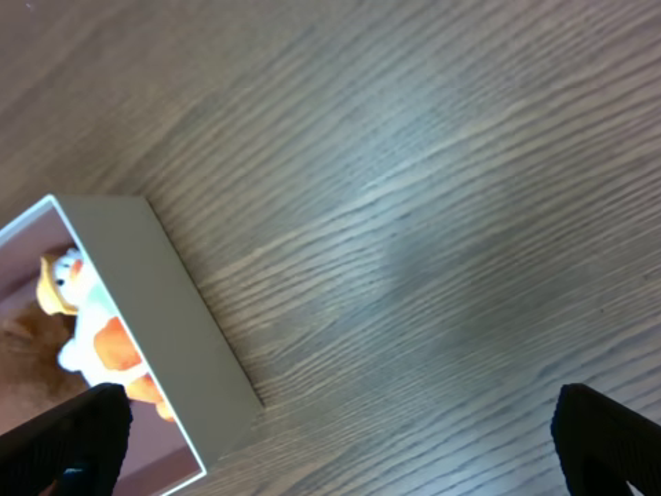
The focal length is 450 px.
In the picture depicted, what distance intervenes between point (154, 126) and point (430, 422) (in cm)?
30.7

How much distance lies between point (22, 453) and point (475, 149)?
0.289 metres

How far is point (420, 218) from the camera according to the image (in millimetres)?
311

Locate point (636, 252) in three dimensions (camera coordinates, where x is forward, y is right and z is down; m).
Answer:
(0.281, 0.196, 0.003)

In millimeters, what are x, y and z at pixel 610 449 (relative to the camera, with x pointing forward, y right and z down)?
(73, 46, 33)

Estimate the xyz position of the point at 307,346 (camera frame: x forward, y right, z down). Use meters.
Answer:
(0.338, -0.017, 0.074)

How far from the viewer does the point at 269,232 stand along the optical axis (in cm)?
33.7

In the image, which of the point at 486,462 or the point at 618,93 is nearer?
the point at 618,93

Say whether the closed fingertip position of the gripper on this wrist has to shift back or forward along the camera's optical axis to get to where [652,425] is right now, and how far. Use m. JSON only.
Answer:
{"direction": "back", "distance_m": 0.026}

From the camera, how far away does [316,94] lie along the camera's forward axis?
32.0cm

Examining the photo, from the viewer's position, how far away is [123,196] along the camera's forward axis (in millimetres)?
364

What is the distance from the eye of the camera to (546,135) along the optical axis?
0.944ft

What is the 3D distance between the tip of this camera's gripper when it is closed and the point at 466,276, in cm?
23.2

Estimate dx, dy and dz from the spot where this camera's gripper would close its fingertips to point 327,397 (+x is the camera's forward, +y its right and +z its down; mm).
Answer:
(243, -3, 79)

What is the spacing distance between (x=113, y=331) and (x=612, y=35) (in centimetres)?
36.7

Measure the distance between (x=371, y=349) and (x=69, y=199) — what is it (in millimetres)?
227

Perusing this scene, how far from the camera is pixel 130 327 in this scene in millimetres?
272

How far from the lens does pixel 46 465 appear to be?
72 mm

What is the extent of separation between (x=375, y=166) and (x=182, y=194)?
15.3 centimetres

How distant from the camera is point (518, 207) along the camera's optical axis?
29.5 cm

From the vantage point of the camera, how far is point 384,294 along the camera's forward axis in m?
0.321

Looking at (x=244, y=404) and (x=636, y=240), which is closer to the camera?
(x=636, y=240)

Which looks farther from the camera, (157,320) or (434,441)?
(434,441)

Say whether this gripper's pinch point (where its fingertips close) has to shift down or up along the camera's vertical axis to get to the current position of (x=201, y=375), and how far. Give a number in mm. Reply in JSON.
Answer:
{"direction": "down", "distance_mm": 53}

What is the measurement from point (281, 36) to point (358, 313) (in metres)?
0.209
